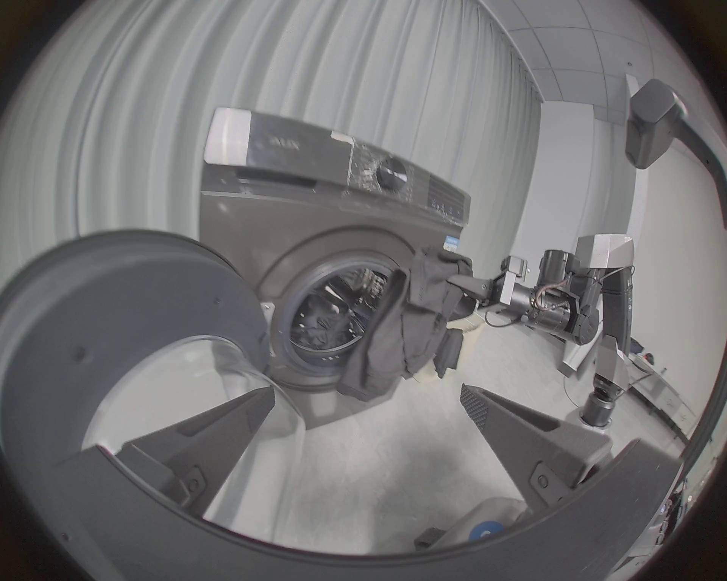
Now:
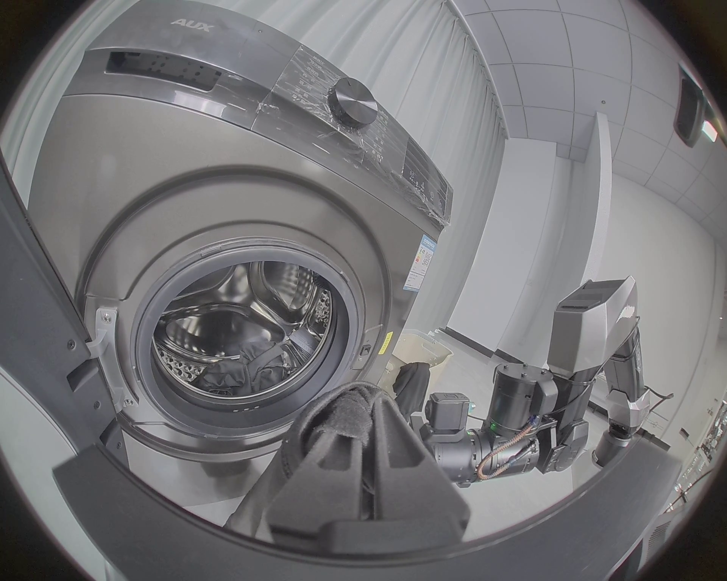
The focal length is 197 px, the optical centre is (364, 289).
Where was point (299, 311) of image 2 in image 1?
[359, 290]
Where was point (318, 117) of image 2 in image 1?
[373, 192]
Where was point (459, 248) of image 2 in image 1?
[501, 220]
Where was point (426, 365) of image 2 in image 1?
[460, 331]
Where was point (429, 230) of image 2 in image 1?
[451, 232]
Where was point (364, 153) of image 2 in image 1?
[401, 202]
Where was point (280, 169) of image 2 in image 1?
[356, 224]
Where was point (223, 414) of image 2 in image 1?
[317, 361]
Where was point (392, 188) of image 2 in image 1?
[420, 215]
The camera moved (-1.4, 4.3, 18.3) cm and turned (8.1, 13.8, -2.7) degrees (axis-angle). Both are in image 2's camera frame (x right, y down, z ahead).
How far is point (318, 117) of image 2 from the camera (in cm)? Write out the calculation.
Same point in image 1: (373, 192)
Lens distortion: too large to triangulate
Depth ≈ 15.0 cm
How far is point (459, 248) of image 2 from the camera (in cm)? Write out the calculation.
Same point in image 1: (501, 220)
Lens distortion: too large to triangulate
Depth ≈ 188.0 cm
